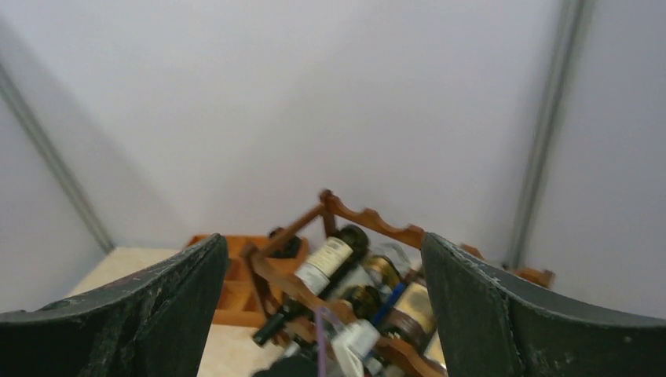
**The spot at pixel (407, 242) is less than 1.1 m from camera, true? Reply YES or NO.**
YES

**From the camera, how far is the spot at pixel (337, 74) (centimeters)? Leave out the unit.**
69.0

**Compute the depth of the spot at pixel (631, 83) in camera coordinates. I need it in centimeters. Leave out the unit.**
44.0

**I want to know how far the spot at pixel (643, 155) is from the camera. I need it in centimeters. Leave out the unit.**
41.6

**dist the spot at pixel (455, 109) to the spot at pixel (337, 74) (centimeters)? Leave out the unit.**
25.2

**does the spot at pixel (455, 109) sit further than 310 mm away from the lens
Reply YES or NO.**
YES

